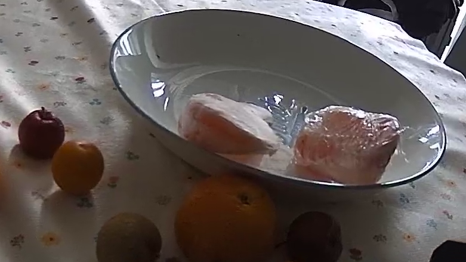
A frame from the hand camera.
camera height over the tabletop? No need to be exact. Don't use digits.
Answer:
one hundred forty-six millimetres
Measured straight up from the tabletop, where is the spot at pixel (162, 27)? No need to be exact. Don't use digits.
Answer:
thirty-two millimetres
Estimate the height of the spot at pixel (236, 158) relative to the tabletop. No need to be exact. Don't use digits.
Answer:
thirty-nine millimetres
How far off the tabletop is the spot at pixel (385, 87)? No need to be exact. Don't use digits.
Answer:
twenty-seven millimetres
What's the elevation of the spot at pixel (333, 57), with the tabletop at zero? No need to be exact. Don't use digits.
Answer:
twenty-seven millimetres
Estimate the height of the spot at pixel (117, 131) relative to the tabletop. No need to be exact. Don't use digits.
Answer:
zero millimetres
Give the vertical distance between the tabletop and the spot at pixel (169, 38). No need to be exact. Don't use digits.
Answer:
twenty-five millimetres
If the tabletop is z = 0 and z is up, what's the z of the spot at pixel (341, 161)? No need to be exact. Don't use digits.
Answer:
thirty-seven millimetres
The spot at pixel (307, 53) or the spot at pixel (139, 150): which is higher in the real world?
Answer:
the spot at pixel (307, 53)
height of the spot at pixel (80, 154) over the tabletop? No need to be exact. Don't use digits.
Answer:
nineteen millimetres
